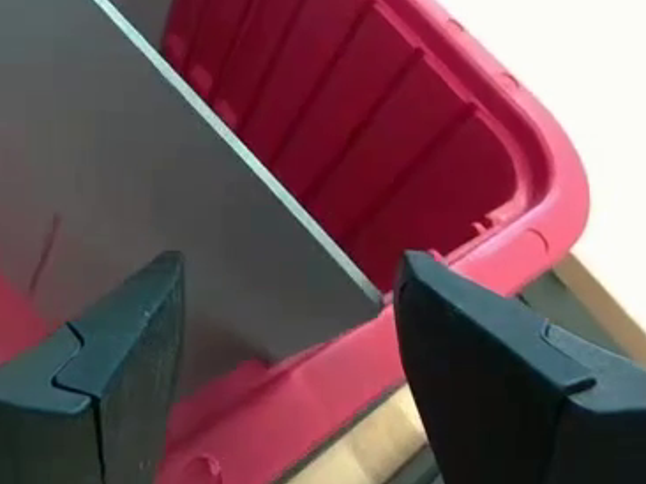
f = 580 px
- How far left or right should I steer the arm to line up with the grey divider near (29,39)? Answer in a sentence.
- The lateral offset of the grey divider near (29,39) from the gripper fingertips is 2.7 in left.
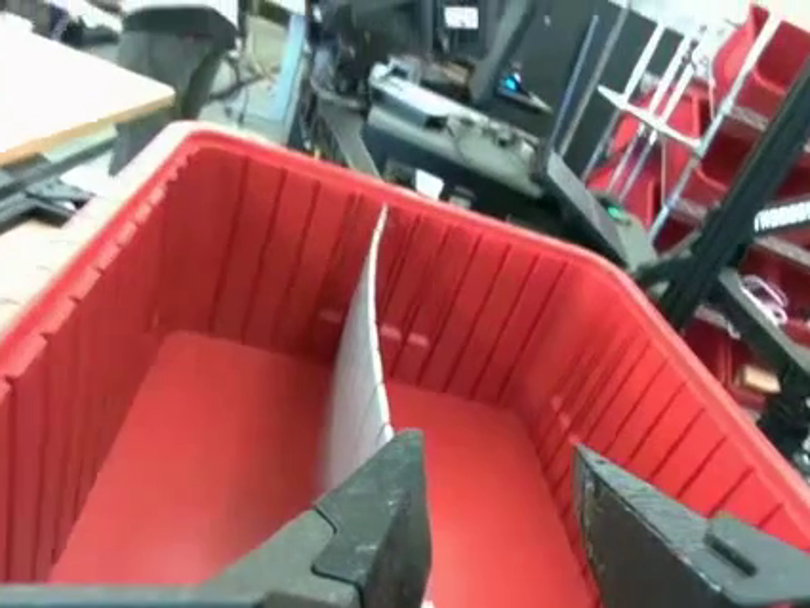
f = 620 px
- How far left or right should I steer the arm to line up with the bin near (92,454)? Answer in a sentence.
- The lateral offset of the bin near (92,454) from the gripper fingertips is 8.9 in left.
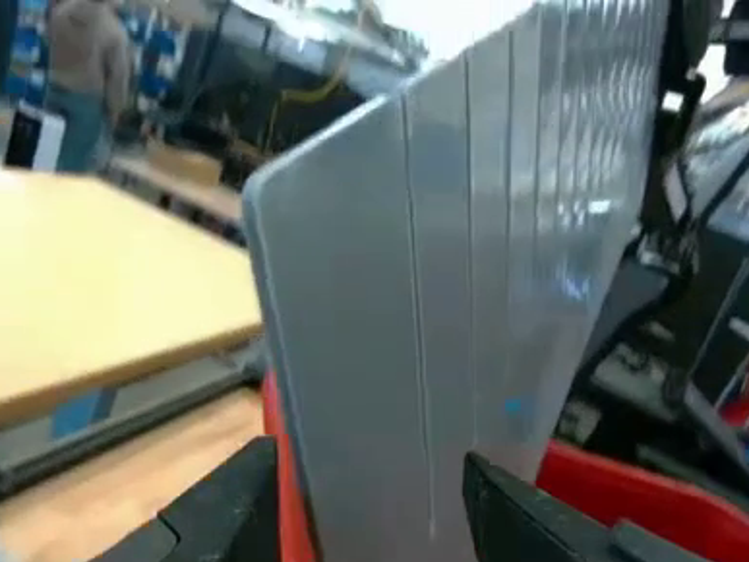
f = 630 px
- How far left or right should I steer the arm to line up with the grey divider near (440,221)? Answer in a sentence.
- The lateral offset of the grey divider near (440,221) from the gripper fingertips is 0.6 in right.
